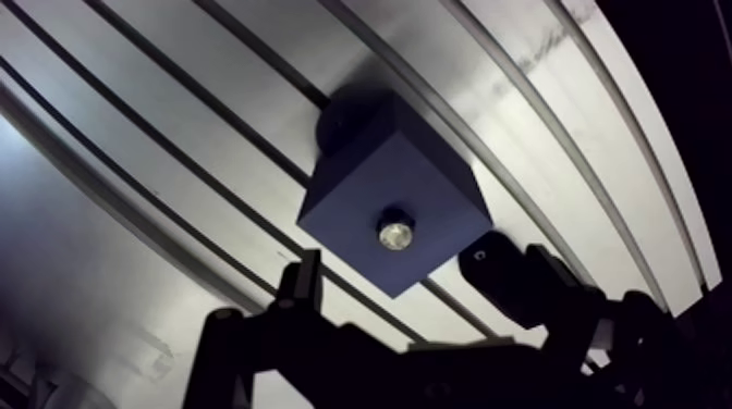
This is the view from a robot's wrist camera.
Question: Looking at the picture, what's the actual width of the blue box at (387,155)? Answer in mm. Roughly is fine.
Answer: about 108 mm

